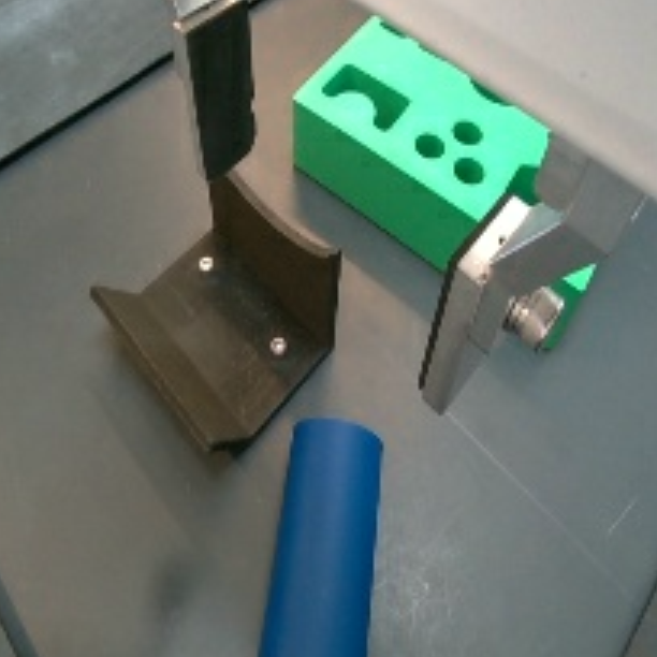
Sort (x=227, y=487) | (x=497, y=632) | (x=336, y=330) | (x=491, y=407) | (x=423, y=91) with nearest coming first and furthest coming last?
1. (x=497, y=632)
2. (x=227, y=487)
3. (x=491, y=407)
4. (x=336, y=330)
5. (x=423, y=91)

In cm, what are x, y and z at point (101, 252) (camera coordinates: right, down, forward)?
(-17.3, -4.3, 37.3)

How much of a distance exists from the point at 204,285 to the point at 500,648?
251 mm

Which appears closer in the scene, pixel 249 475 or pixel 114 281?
pixel 249 475

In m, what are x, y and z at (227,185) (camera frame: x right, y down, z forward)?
(-0.068, -0.072, 0.336)

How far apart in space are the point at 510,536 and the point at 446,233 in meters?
0.156

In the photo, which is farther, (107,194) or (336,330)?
(107,194)

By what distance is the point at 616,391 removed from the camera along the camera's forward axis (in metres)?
0.341

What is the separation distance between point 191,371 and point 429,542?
0.164m

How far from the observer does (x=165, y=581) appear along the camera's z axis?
271 millimetres

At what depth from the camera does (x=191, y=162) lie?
0.421 m

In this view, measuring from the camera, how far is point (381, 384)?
0.334 meters

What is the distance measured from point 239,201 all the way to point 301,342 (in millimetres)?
81

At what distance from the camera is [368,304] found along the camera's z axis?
364 millimetres

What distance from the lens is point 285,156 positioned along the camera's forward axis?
0.430 meters

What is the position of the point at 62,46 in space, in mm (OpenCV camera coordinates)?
(-232, -185, 427)

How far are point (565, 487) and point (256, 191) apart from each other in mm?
275

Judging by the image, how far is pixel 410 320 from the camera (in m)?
0.359

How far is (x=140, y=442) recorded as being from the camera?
30.6 cm

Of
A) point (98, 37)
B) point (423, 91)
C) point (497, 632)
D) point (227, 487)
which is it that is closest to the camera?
point (497, 632)

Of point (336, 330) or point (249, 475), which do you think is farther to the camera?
point (336, 330)

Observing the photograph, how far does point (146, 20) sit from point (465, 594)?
45.1 cm

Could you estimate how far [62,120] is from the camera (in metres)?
0.428
